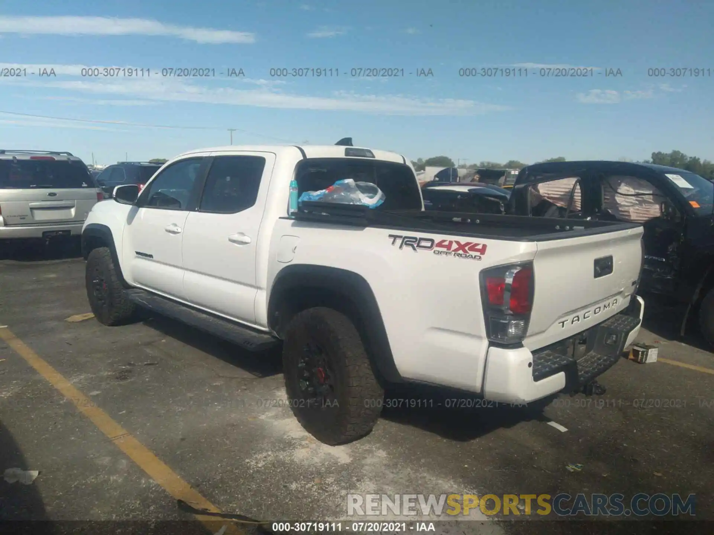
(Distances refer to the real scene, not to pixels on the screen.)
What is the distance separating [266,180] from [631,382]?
3464 mm

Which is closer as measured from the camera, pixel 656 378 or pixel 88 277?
pixel 656 378

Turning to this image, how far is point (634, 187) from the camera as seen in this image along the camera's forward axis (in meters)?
6.29

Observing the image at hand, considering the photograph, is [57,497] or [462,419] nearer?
[57,497]

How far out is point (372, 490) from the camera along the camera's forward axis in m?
3.19

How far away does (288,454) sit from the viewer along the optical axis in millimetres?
3572

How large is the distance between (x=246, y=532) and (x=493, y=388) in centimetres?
141

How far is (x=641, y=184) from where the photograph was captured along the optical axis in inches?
245

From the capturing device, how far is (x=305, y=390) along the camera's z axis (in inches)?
149

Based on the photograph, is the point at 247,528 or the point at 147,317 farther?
the point at 147,317

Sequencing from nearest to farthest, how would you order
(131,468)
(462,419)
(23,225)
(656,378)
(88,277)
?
(131,468) → (462,419) → (656,378) → (88,277) → (23,225)

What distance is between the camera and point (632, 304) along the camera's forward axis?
411 centimetres

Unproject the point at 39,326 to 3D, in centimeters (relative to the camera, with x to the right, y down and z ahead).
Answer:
(-350, 65, 633)

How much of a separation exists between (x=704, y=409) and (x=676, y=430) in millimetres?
546

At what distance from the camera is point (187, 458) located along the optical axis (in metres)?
3.51

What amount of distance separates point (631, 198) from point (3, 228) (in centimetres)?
933

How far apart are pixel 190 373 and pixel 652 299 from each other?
198 inches

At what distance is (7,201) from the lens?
9.35 meters

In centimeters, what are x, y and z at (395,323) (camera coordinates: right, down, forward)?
(22, 31, 320)

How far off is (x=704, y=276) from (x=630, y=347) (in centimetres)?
104

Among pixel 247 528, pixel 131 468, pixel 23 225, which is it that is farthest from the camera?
pixel 23 225

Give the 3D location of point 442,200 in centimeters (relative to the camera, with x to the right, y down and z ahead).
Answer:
(169, -133, 1130)

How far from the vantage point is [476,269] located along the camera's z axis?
9.32 ft
